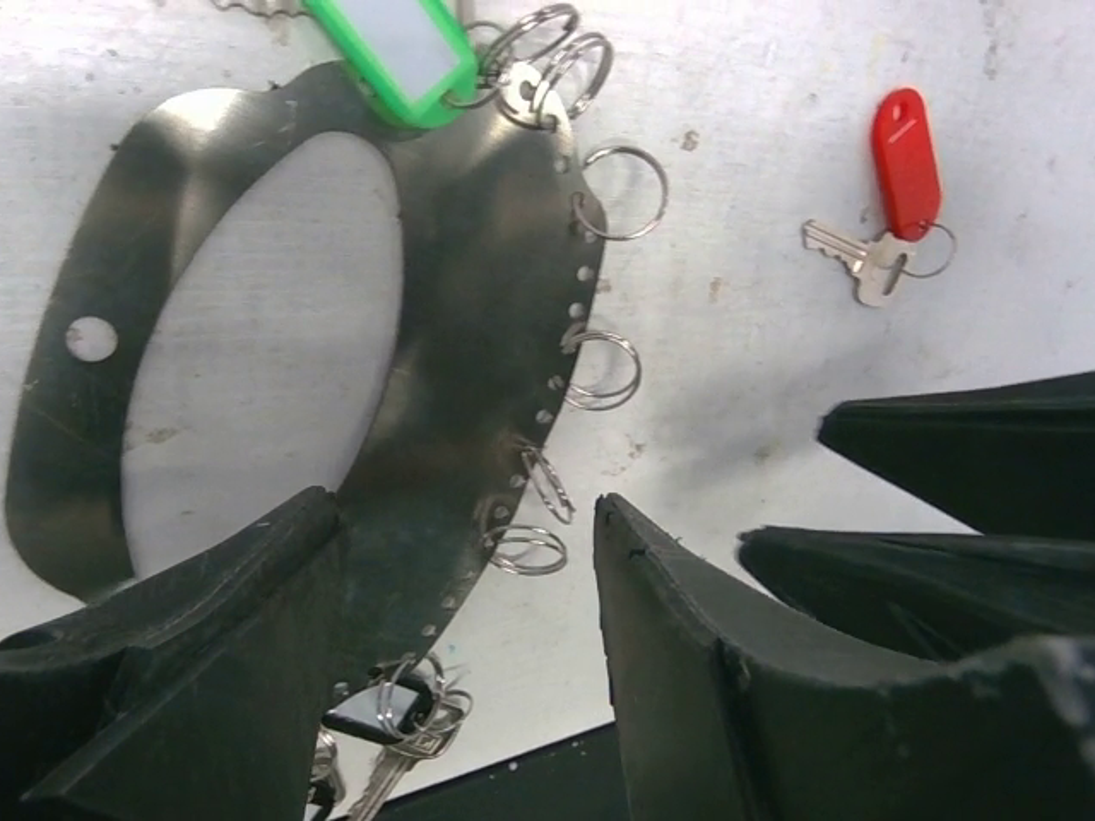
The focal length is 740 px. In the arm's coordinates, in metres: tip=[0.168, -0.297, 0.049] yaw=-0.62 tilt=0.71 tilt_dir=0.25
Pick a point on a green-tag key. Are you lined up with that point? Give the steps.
Green-tag key: pixel (401, 41)
Going straight down, the gripper lands at: (392, 437)
Offset right in the image ≈ 0.004 m
Offset up in the image ≈ 0.087 m
Image right, in the arm's axes = (cos(yaw), sin(yaw)) = (cos(-0.62), sin(-0.62)) = (0.814, -0.581)
Image up, in the arm's axes = (-sin(yaw), cos(yaw)) = (0.581, 0.814)
Move = offset right · image right + offset up · image up = 0.004 · (0.814, -0.581) + 0.087 · (0.581, 0.814) = (0.054, 0.068) m
New position = tip + move = (0.168, -0.297) + (0.054, 0.068) = (0.222, -0.229) m
Length of the move = √(0.054² + 0.068²) = 0.087 m
Lined up (within 0.02 m)? 0.087 ≥ 0.02, so no
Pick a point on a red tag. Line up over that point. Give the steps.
Red tag: pixel (904, 154)
Going straight down, the gripper lands at: (392, 437)
Offset right in the image ≈ 0.165 m
Offset up in the image ≈ 0.065 m
Image right, in the arm's axes = (cos(yaw), sin(yaw)) = (cos(-0.62), sin(-0.62)) = (0.814, -0.581)
Image up, in the arm's axes = (-sin(yaw), cos(yaw)) = (0.581, 0.814)
Move = offset right · image right + offset up · image up = 0.165 · (0.814, -0.581) + 0.065 · (0.581, 0.814) = (0.172, -0.043) m
New position = tip + move = (0.168, -0.297) + (0.172, -0.043) = (0.340, -0.340) m
Length of the move = √(0.172² + (-0.043)²) = 0.177 m
Lined up before moving (within 0.02 m)? 0.177 ≥ 0.02, so no
